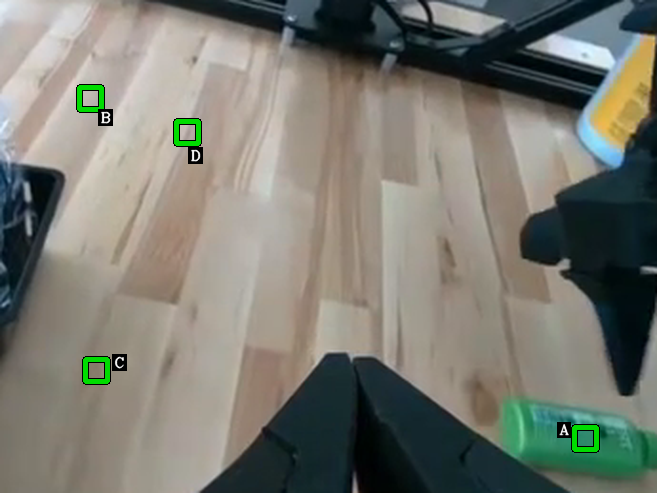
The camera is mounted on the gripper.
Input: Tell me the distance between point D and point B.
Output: 87 millimetres
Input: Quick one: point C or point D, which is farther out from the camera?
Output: Point D
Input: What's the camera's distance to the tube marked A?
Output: 362 millimetres
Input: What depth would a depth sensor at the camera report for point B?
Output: 509 millimetres
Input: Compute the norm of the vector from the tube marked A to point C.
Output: 286 millimetres
